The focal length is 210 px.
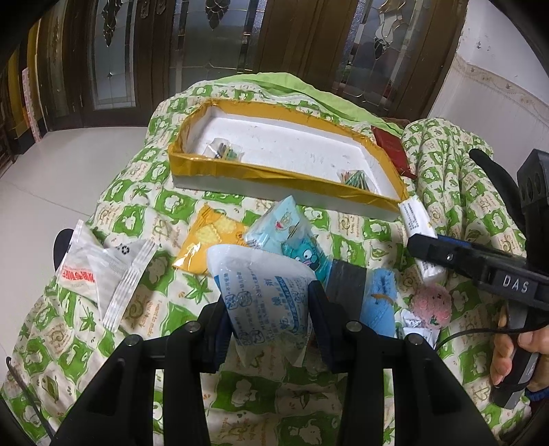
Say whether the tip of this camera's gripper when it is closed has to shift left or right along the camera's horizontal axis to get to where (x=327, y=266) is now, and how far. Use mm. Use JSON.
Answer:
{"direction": "right", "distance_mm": 47}

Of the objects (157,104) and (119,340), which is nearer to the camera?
(119,340)

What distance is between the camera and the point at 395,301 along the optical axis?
170 millimetres

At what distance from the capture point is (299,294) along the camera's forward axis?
4.15 inches

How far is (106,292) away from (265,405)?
0.438 feet

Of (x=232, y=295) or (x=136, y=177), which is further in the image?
(x=136, y=177)

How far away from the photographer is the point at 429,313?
0.167 meters

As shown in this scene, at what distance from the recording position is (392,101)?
86.3cm

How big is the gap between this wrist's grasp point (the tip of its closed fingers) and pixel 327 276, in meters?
0.060

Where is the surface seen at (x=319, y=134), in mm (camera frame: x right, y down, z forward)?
(85, -175, 348)

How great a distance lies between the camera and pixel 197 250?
0.503ft

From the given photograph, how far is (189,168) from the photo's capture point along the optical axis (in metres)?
0.187

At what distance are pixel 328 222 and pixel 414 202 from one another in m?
0.098

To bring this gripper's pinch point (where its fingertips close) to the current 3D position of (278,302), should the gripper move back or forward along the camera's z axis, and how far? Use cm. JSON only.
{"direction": "back", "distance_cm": 3.5}

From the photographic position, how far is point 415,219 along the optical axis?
147 mm

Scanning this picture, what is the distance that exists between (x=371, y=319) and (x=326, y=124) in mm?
321

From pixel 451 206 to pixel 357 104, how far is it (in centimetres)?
95.4

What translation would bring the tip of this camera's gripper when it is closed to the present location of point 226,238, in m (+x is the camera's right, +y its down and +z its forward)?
(-0.036, -0.029, 0.031)

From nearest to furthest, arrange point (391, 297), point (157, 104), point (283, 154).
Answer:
point (391, 297), point (283, 154), point (157, 104)

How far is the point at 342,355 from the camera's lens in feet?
0.213

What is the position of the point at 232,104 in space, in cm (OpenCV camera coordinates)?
(-6.7, -21.0, 30.0)

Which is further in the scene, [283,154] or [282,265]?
[283,154]

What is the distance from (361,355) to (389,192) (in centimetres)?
27.6

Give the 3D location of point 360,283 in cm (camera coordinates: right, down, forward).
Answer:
(7.4, 4.5, 16.4)

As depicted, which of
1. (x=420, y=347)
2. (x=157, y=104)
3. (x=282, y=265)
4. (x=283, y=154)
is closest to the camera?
(x=420, y=347)

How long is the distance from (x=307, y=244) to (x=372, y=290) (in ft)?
0.245

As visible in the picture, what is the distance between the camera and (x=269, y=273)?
0.104 metres
